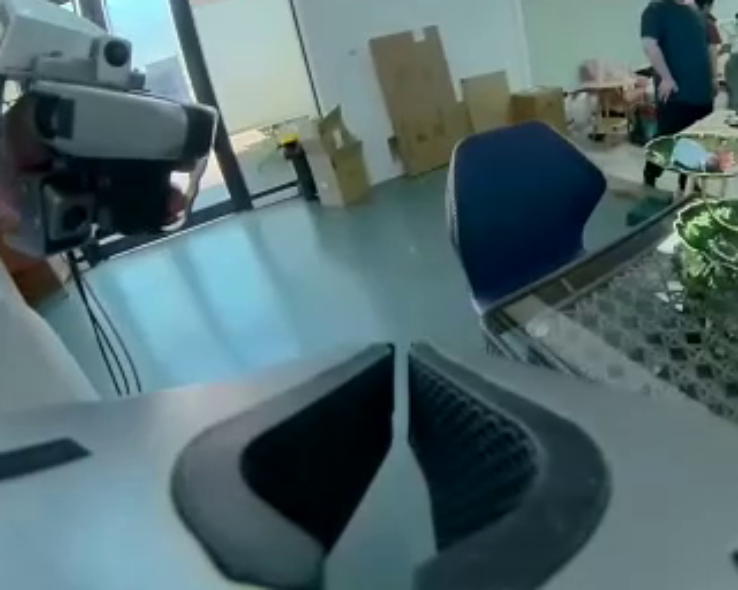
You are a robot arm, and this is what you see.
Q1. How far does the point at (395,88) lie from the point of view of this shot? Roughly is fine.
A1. Judging by eye, the point at (395,88) is 2.6 m from the camera.

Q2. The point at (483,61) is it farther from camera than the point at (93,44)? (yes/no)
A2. yes

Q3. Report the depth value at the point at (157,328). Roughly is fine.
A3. The estimated depth of the point at (157,328) from the camera is 2.0 m.

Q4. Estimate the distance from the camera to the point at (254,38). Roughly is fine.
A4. The point at (254,38) sits 2.5 m from the camera.

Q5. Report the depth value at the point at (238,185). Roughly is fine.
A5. The depth at the point at (238,185) is 3.2 m.

